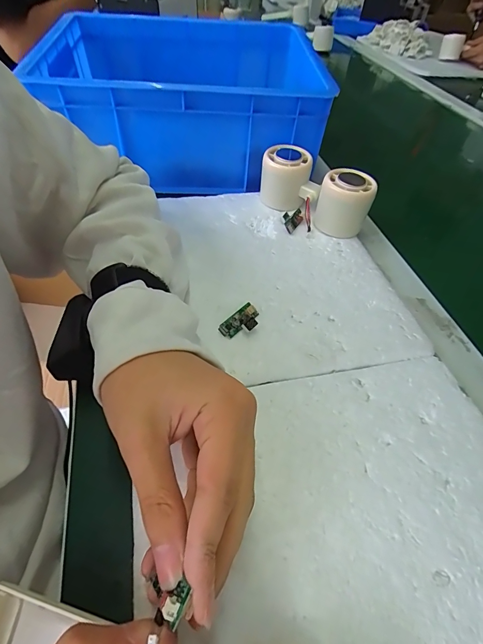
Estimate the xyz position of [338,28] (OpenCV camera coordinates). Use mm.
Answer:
(319, -965, 1147)

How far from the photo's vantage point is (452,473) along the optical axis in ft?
0.75

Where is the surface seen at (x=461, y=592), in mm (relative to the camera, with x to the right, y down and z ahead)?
(118, 145, 187)

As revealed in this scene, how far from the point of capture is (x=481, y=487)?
222mm

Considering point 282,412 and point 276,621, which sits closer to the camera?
point 276,621

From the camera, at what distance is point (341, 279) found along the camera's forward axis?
34.6 cm

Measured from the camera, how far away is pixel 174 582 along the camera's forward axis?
0.15 metres

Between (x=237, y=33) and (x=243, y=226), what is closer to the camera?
(x=243, y=226)

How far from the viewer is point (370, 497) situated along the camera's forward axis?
0.21m

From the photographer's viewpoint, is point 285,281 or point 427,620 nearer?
point 427,620

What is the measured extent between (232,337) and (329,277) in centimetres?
12.5

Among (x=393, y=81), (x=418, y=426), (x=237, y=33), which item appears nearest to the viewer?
(x=418, y=426)

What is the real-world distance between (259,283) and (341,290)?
0.08m

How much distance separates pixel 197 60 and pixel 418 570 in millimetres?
643

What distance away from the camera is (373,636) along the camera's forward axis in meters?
0.17

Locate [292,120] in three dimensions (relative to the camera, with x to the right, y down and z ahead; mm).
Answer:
(57, -223, 386)

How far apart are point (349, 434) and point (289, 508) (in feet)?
0.22

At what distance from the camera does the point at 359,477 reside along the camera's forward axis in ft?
0.73

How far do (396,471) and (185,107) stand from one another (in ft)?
1.28

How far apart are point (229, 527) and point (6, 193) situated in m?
0.23

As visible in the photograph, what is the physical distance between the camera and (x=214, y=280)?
32.9 centimetres

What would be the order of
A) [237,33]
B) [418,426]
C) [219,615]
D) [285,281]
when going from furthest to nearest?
1. [237,33]
2. [285,281]
3. [418,426]
4. [219,615]

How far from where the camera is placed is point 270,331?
298 millimetres
